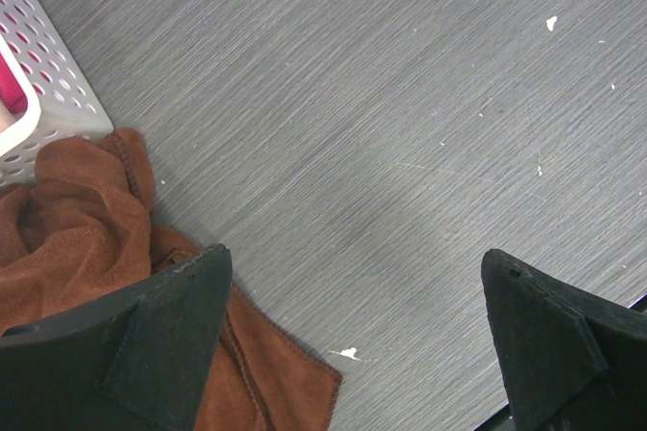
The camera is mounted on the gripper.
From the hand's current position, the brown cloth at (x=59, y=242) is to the left.
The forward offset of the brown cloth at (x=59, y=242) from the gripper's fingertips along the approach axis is 57 mm.
